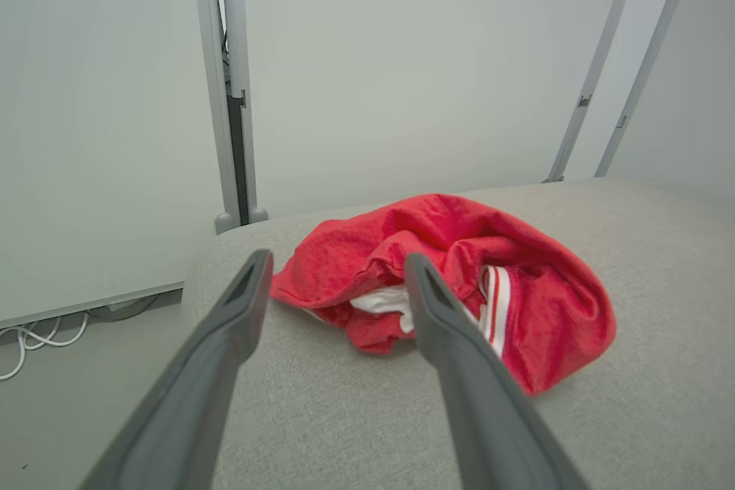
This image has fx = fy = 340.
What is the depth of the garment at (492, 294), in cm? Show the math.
Actual span ≈ 24.9 cm
Endpoints: (300, 244), (615, 327)
Apparent span = sqrt((615 - 300)^2 + (327 - 244)^2) = 326 px
Distance from the camera = focal length * actual span / apparent span = 340 * 24.9 / 326 = 26.0 cm
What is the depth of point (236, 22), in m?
0.58
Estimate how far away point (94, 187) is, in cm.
61.4
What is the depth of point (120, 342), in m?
0.73
